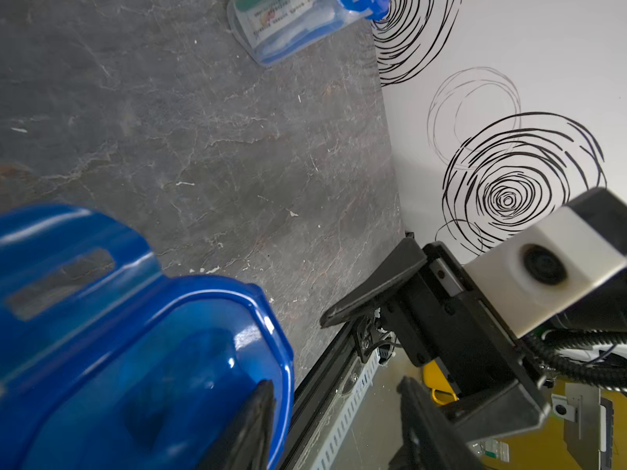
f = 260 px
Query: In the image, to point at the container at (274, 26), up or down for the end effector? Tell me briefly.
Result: In the picture, up.
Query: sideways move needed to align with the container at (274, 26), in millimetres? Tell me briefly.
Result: Roughly 59 mm left.
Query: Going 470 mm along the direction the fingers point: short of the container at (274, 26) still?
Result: no
